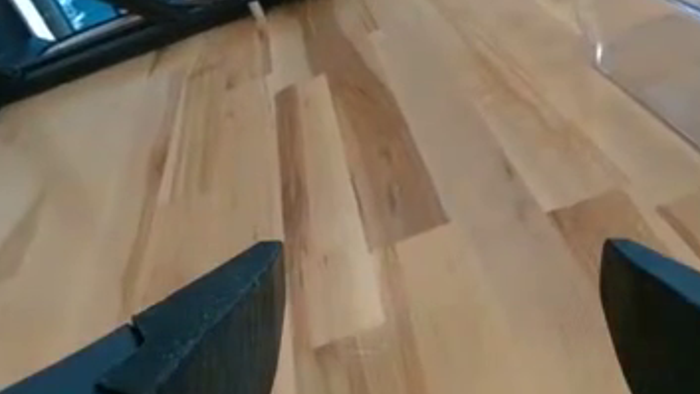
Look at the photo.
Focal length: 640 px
Question: For point (181, 276) and point (96, 98), whose distance to the camera is larger? Reply in plain English.
Answer: The farther one is point (96, 98).

Question: Depth to point (498, 141), please. Reply in plain English.
Answer: Around 36.8 centimetres.

Question: Given point (655, 276) and point (534, 18), return the one closer to the camera. Reply in plain English.
Answer: Point (655, 276) is nearer the lens.

Question: Work out how far point (595, 295) is from the camera's viewpoint. Reply in plain English.
Answer: 26.2 centimetres from the camera.

Question: Point (478, 282): less than 10 centimetres from camera? Reply YES or NO.
Answer: NO

